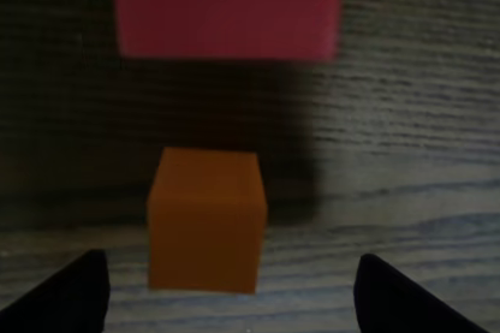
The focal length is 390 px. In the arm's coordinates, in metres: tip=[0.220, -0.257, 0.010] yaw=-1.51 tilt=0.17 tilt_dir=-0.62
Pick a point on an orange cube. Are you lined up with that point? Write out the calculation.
Orange cube: pixel (207, 204)
Spot straight below the gripper: (227, 277)
Gap right in the image ≈ -0.005 m
Gap up in the image ≈ 0.023 m
Image right, in the arm's axes = (cos(yaw), sin(yaw)) = (cos(-1.51), sin(-1.51)) = (0.061, -0.998)
Image up, in the arm's axes = (-sin(yaw), cos(yaw)) = (0.998, 0.061)
Move = gap right * image right + gap up * image up = -0.005 * (0.061, -0.998) + 0.023 * (0.998, 0.061) = (0.023, 0.006) m
Target = tip + move = (0.220, -0.257) + (0.023, 0.006) = (0.243, -0.251) m
Distance to move = sqrt(0.023^2 + 0.006^2) = 0.024 m
Lined up (within 0.02 m)? 0.024 >= 0.02, so no
